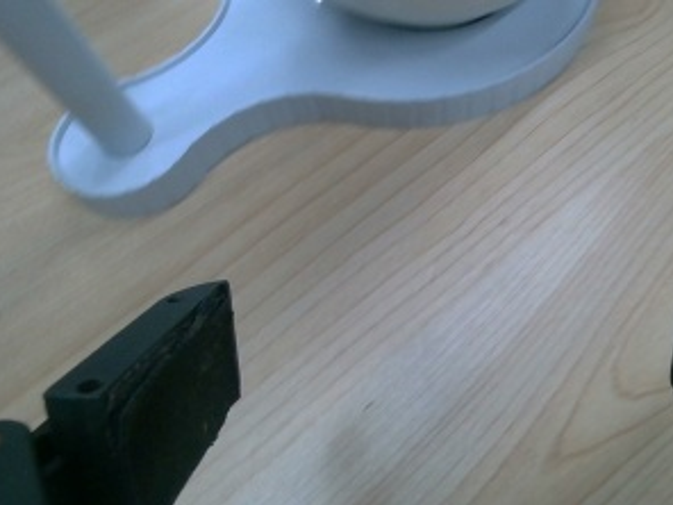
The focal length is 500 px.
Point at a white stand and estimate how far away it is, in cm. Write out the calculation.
Location: (292, 62)
Opposite edges: (60, 125), (573, 52)
Span in the image = sqrt((573 - 60)^2 + (125 - 52)^2) = 518 px
True span ≈ 20.6 cm
Distance = focal length * true span / span in the image = 500 * 20.6 / 518 = 19.9 cm
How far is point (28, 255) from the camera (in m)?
0.18
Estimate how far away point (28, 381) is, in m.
0.16
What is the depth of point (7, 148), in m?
0.21
